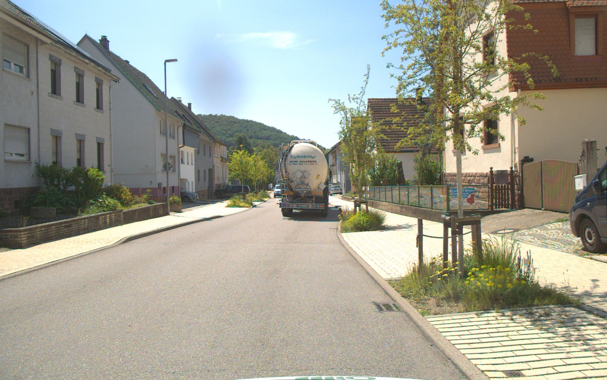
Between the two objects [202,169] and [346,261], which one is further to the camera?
[202,169]

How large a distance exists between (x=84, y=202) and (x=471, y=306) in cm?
1785

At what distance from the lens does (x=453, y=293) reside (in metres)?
6.86

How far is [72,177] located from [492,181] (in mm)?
16771

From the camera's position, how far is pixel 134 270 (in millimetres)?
9895

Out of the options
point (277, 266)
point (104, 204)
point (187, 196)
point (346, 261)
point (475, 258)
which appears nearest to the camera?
point (475, 258)

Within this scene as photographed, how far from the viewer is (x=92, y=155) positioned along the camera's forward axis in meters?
25.9

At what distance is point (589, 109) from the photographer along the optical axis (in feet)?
59.7

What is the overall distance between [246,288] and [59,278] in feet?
11.9

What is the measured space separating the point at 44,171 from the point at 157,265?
12206 millimetres

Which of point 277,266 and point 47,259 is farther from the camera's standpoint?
point 47,259

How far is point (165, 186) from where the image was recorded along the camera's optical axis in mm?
40636

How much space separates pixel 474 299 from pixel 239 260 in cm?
606

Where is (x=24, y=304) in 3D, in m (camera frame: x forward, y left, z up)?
(7.10, 3.96, -1.55)

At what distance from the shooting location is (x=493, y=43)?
6.84 metres

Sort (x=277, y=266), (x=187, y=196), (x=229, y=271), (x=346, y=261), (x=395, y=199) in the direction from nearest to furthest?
(x=229, y=271) → (x=277, y=266) → (x=346, y=261) → (x=395, y=199) → (x=187, y=196)

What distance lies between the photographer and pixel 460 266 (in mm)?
7182

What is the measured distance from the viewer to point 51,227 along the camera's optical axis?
14655mm

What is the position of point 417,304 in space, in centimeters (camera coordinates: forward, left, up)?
(670, -143, -147)

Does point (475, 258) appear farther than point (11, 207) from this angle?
No

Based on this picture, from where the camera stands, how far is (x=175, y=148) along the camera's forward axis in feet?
146

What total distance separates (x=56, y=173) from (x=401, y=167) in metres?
27.7

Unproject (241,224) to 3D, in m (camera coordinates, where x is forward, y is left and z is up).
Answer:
(22.50, 2.95, -1.57)
